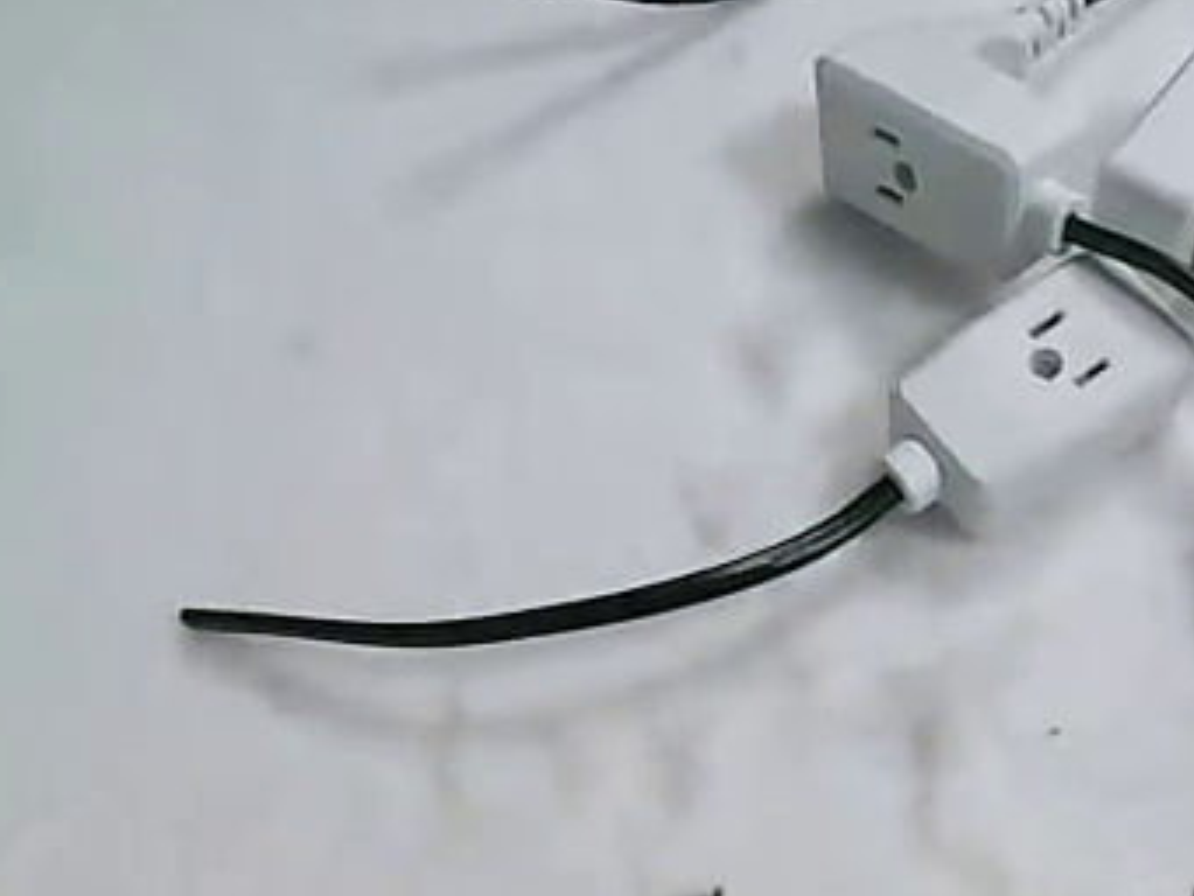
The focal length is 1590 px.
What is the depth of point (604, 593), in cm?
24.7
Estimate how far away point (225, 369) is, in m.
0.26
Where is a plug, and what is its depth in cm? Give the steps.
Pixel: (1073, 369)
Opposite edges: (908, 501), (1151, 307)
Apparent size = √((1151 − 908)² + (501 − 307)²) = 311 px
Real size ≈ 5.1 cm
Distance from the camera = focal length × real size ÷ apparent size = 1590 × 5.1 ÷ 311 = 26.1 cm
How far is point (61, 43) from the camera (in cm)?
28.0
